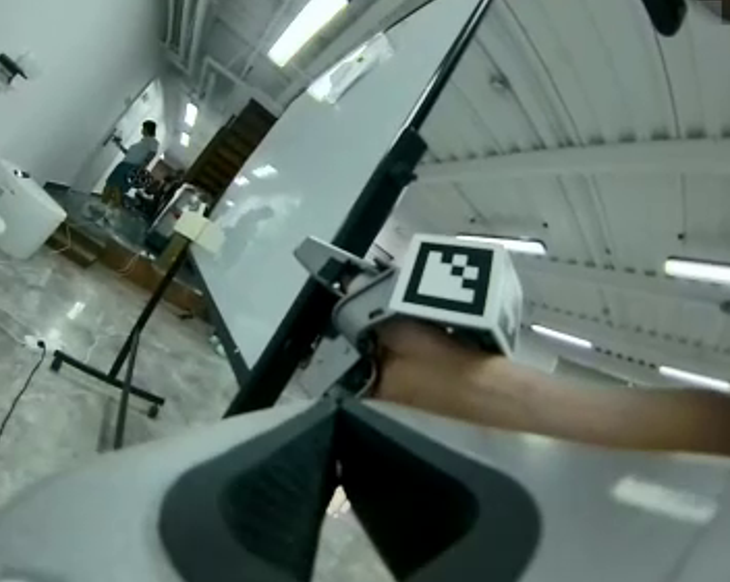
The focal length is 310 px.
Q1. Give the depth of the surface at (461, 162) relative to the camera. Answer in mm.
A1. 2861mm

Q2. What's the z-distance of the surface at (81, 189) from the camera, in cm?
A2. 308.7cm

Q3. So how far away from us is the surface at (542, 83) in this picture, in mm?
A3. 1645mm

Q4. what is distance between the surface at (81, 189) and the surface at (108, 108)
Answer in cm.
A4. 139.8cm

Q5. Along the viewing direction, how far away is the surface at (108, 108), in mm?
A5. 2408mm

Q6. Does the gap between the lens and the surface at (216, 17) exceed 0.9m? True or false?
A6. true

